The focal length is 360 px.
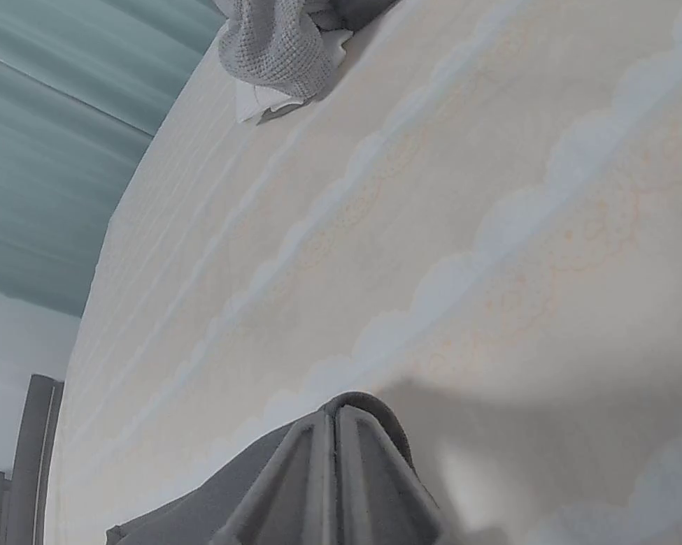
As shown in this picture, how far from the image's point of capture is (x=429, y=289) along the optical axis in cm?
11.5

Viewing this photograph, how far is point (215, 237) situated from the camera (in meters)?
0.272

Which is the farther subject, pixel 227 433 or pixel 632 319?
pixel 227 433

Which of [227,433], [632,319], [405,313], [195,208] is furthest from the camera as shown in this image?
[195,208]

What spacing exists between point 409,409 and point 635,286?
70 mm

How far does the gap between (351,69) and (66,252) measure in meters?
2.229

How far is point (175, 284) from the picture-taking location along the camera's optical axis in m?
0.316

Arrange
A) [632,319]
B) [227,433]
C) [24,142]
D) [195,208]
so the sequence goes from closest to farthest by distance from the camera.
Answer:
[632,319], [227,433], [195,208], [24,142]

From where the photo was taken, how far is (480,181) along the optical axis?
0.111 meters

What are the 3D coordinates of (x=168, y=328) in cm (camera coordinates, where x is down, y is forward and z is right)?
(5.1, 29.5, -14.9)

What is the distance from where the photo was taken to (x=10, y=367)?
1.735 meters

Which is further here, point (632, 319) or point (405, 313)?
point (405, 313)

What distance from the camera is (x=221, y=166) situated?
0.325 m

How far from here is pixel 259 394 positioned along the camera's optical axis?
16.6 cm

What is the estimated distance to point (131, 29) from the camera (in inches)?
40.73

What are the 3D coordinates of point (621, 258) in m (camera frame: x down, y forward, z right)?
(-0.002, 0.074, 0.067)

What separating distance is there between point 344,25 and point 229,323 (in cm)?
20.5

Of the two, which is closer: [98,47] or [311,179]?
[311,179]

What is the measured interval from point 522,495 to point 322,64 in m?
0.217

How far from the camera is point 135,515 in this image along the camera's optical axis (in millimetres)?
243

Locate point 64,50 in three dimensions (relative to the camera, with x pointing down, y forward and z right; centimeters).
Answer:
(-82.8, 100.3, -107.2)

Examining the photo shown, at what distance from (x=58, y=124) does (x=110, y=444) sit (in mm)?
1538

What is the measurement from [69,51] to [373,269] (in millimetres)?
1607
